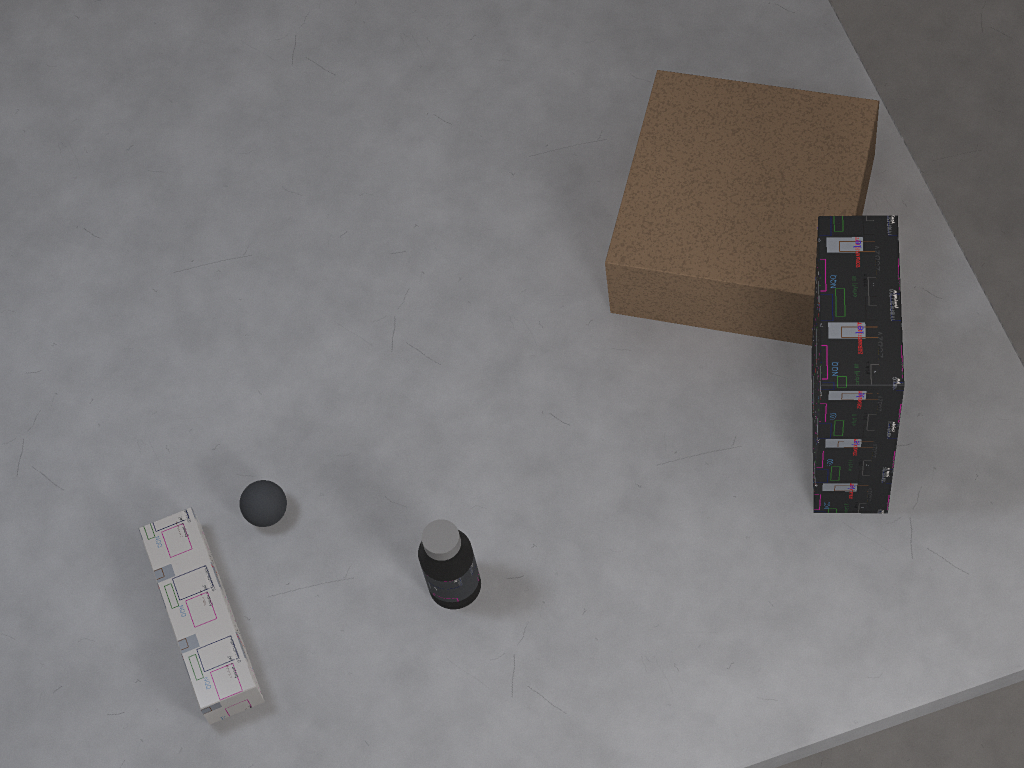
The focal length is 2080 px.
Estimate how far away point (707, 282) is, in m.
1.76
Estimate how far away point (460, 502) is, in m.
1.76
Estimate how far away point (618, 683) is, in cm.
167.1
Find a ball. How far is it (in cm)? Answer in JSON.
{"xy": [263, 503], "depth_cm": 174.1}
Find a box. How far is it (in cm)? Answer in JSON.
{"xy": [856, 363], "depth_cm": 154.6}
